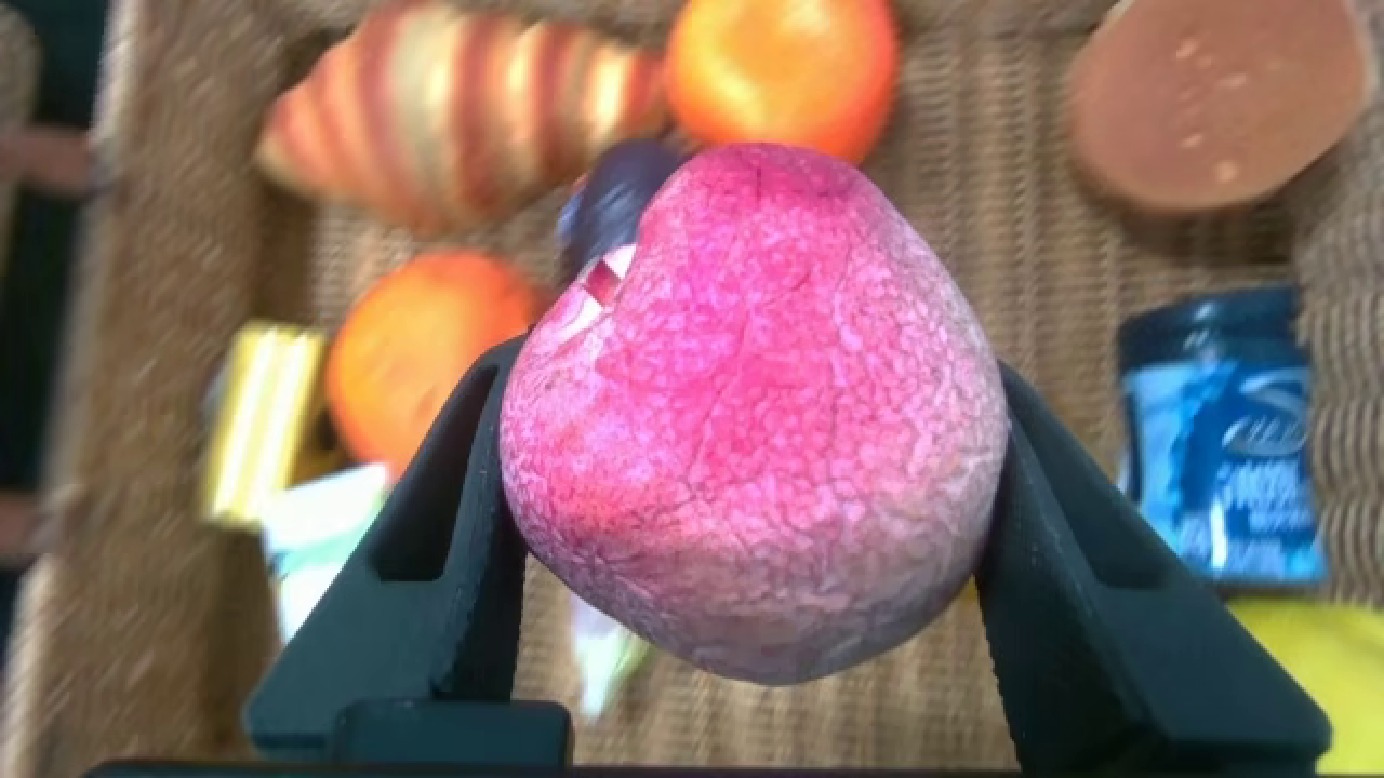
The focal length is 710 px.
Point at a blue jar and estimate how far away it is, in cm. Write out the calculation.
Position in the image: (1214, 359)
Opposite edges: (1206, 297), (1230, 582)
Size in the image = sqrt((1230 - 1206)^2 + (582 - 297)^2) = 286 px
True size: about 8.0 cm
Depth = focal length * true size / size in the image = 710 * 8.0 / 286 = 19.9 cm
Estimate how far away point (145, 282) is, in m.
0.223
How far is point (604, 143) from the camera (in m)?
0.245
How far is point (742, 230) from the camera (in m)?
0.088
